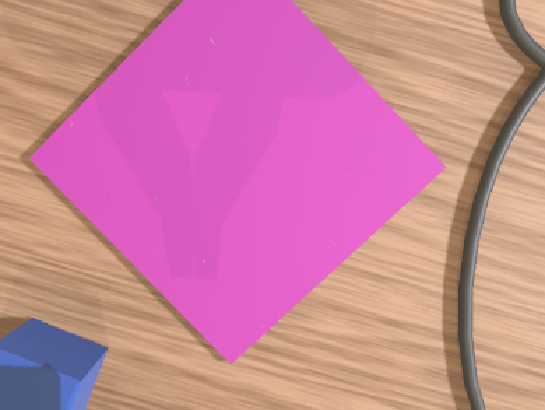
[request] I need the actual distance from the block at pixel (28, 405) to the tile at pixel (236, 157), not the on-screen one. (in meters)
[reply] About 0.110 meters apart.
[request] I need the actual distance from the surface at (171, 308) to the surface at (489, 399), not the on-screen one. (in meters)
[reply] About 0.127 meters apart.
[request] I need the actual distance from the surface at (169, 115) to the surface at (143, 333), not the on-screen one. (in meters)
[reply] About 0.084 meters apart.
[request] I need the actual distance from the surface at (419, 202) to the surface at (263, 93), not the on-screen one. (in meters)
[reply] About 0.071 meters apart.
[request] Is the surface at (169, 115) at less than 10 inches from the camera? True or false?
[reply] True.
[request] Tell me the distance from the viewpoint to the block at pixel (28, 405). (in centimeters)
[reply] About 17.3 centimeters from the camera.
